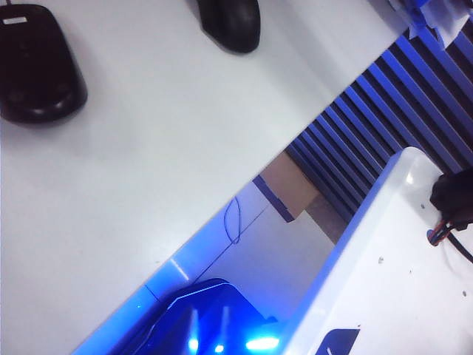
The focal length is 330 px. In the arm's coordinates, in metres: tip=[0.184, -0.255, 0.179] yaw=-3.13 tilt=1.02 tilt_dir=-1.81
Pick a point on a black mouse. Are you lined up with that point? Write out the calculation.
Black mouse: pixel (232, 21)
Where the gripper would land if lowered straight down: (135, 330)
Offset right in the picture ≈ 0.042 m
Offset up in the picture ≈ 0.279 m
Picture right, in the arm's axes = (cos(yaw), sin(yaw)) = (cos(-3.13), sin(-3.13)) = (-1.000, -0.012)
Picture up, in the arm's axes = (-sin(yaw), cos(yaw)) = (0.012, -1.000)
Move = offset right · picture right + offset up · picture up = 0.042 · (-1.000, -0.012) + 0.279 · (0.012, -1.000) = (-0.039, -0.280) m
New position = tip + move = (0.184, -0.255) + (-0.039, -0.280) = (0.145, -0.535) m
Distance to move = √((-0.039)² + (-0.280)²) = 0.283 m
Lined up (within 0.02 m)? 0.283 ≥ 0.02, so no
